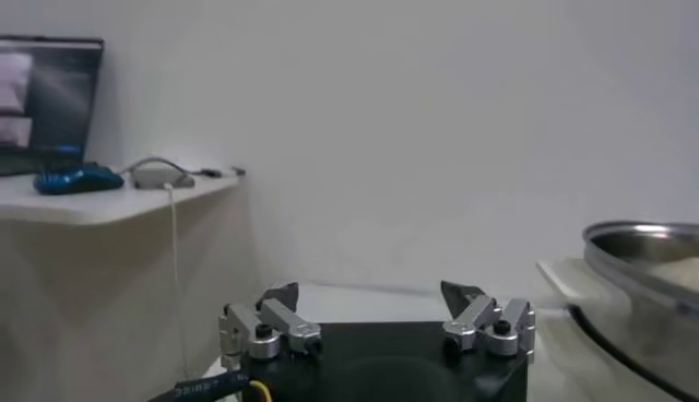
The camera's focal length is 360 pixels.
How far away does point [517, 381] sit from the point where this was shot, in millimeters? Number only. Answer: 139
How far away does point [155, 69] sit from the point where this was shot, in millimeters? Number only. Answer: 711
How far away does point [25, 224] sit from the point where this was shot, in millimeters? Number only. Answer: 810
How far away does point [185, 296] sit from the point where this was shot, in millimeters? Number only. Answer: 787
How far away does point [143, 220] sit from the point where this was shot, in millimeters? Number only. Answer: 762
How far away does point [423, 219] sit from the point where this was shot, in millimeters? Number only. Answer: 678
